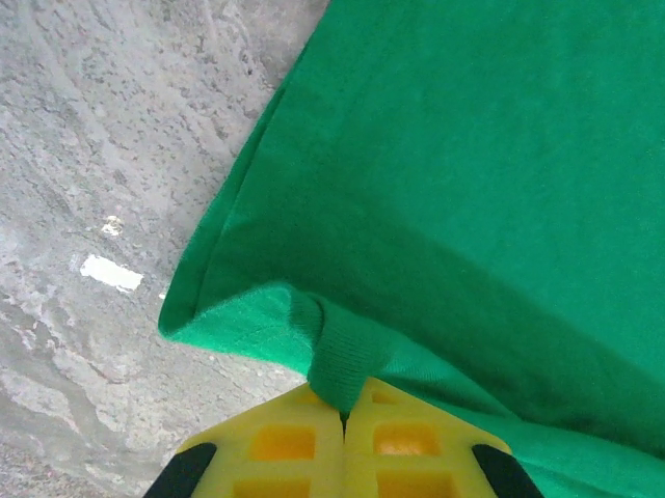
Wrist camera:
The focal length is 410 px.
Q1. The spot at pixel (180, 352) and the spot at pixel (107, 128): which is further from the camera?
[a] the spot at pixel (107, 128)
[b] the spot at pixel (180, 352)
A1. [b]

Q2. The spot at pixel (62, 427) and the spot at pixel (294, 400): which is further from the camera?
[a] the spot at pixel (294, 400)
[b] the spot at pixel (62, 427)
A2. [b]

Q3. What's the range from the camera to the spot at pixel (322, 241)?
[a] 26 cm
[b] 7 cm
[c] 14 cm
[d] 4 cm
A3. [c]

